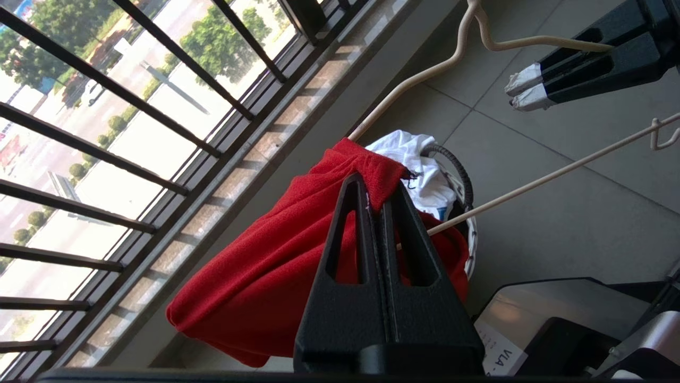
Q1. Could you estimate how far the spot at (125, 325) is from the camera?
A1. 35.9 in

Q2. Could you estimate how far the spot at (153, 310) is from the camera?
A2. 36.9 in

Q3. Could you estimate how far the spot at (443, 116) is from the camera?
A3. 43.8 in

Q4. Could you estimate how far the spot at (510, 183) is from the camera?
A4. 38.4 in

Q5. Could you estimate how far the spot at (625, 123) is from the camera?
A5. 35.8 in

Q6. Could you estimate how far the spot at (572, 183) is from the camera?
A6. 36.0 in

